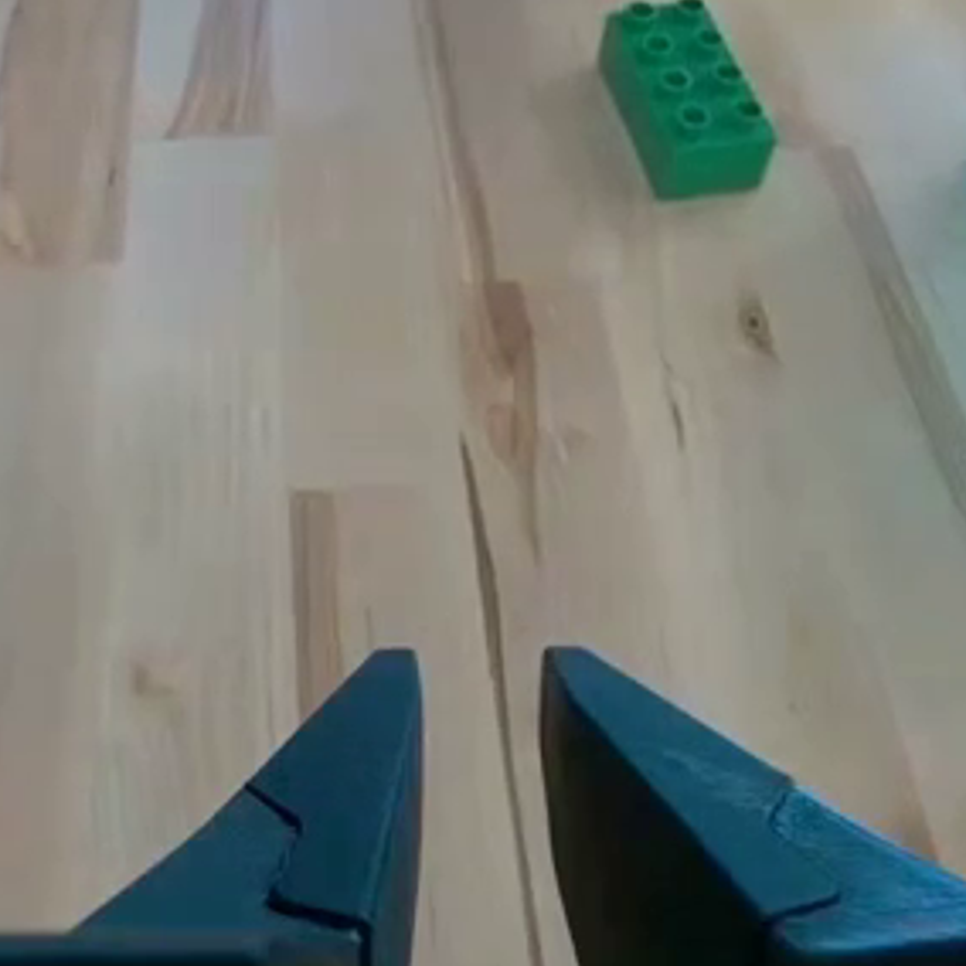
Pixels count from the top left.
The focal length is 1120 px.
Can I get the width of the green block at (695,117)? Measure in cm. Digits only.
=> 3.5
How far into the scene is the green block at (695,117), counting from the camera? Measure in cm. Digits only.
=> 31.1
